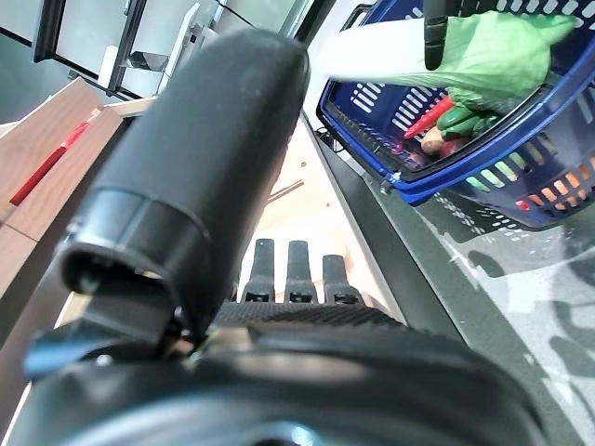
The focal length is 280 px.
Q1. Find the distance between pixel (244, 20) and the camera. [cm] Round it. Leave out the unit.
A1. 188

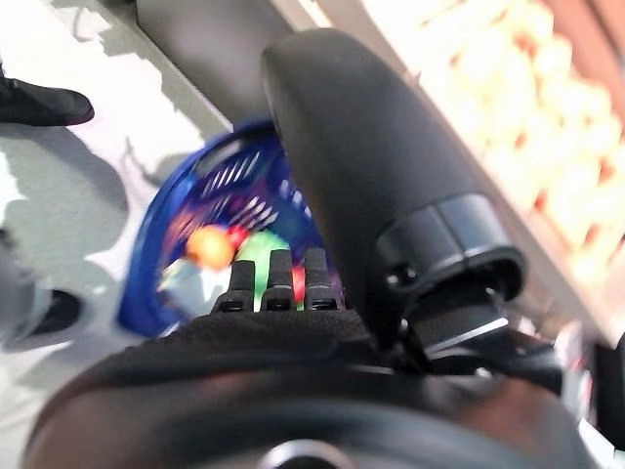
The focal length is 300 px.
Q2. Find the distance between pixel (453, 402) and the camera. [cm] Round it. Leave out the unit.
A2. 5

